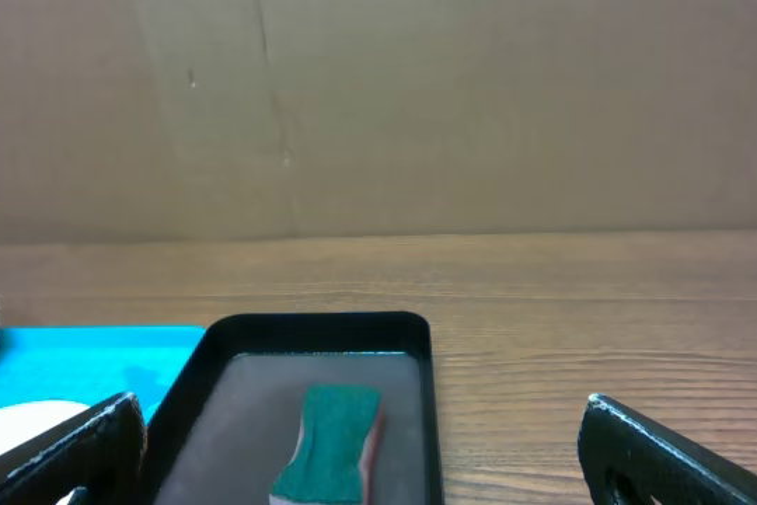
(1) Is the green sponge at column 324, row 477 at a distance of less than 30 centimeters from the tips of the gripper fingers? Yes or no?
Solution: yes
(2) I'm trying to aim at the glossy black tray at column 227, row 418 — tell me the sideways and up/down shift. Answer in centimeters. Round it.
Solution: left by 10 centimeters / down by 19 centimeters
(3) After going 9 centimeters forward, am I still short of the glossy black tray at column 227, row 418? Yes or no?
Solution: yes
